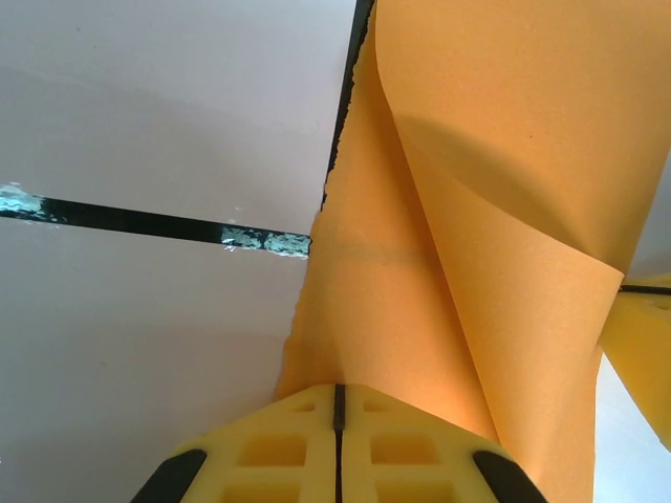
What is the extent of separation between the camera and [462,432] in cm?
7.0

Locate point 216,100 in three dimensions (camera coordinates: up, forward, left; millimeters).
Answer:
(28, 76, 21)

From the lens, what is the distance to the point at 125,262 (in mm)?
74

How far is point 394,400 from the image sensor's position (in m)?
0.081

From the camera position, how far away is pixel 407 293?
9.7cm

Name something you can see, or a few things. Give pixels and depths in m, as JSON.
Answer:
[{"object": "paper", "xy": [419, 262], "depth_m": 0.097}]

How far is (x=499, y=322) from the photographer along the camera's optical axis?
0.312 feet

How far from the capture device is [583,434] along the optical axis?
0.437 ft

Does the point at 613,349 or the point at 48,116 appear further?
the point at 613,349

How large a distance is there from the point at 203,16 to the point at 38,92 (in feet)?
0.098

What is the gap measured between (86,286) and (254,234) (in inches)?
1.22

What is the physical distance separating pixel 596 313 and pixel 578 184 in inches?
1.44

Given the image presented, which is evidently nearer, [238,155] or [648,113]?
[238,155]

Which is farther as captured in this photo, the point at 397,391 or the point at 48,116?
the point at 397,391

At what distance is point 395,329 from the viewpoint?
97mm

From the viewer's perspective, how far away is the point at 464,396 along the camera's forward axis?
10.8 cm

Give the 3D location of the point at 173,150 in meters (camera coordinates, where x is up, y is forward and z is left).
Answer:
(0.019, 0.074, 0.029)
